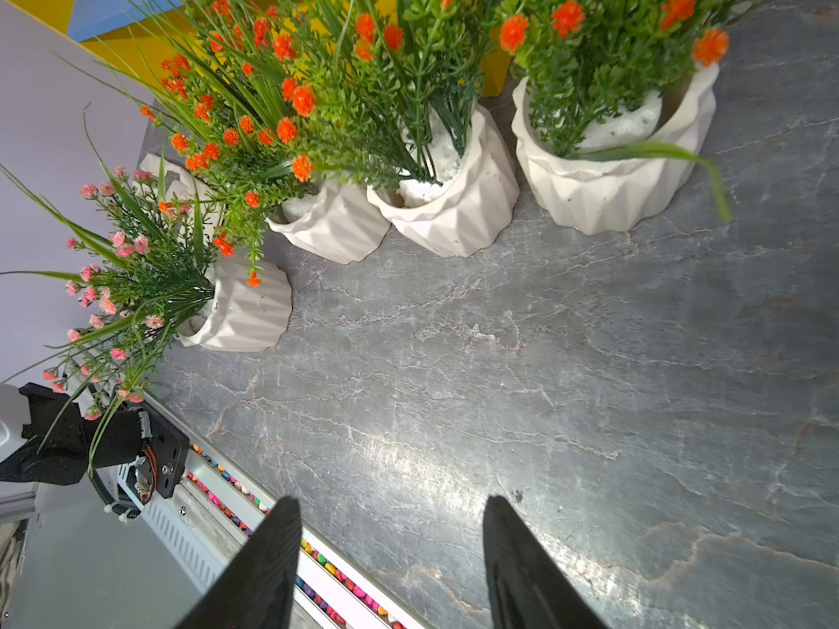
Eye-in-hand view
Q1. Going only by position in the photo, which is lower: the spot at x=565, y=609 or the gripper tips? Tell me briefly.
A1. In the photo, the spot at x=565, y=609 appears lower than the gripper tips.

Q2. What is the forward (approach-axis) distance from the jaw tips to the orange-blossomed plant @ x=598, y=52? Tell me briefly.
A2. Estimated 10.1 cm.

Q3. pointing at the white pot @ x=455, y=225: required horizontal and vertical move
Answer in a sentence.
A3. Go 4.0 cm right and 3.3 cm up.

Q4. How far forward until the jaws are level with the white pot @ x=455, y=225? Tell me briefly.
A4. Around 16.2 cm forward.

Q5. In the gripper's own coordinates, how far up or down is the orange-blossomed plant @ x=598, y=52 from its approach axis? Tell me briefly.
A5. Estimate: 10.9 cm up.

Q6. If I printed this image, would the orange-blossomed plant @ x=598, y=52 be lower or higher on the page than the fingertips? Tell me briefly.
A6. The orange-blossomed plant @ x=598, y=52 is higher in the image.

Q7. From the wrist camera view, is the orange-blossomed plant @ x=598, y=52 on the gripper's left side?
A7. No

